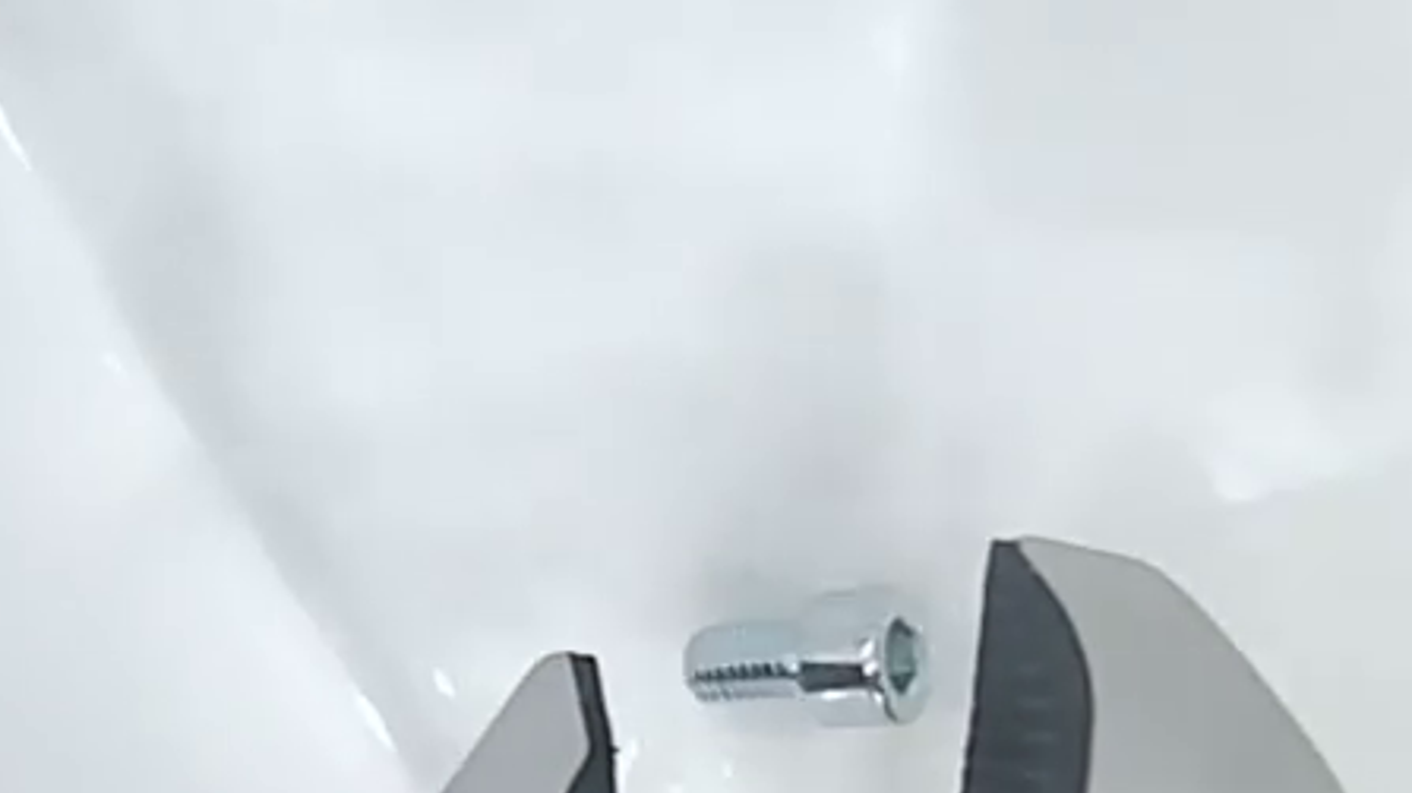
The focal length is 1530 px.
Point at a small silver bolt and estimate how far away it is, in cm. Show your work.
Position in the image: (848, 652)
Edge pixels: (687, 655), (930, 655)
Size in the image = 930 − 687 = 243 px
Actual size ≈ 2.6 cm
Depth = focal length × actual size / size in the image = 1530 × 2.6 / 243 = 16.4 cm
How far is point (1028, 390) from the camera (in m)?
0.140
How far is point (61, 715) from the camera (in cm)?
18.7
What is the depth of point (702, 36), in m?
0.125
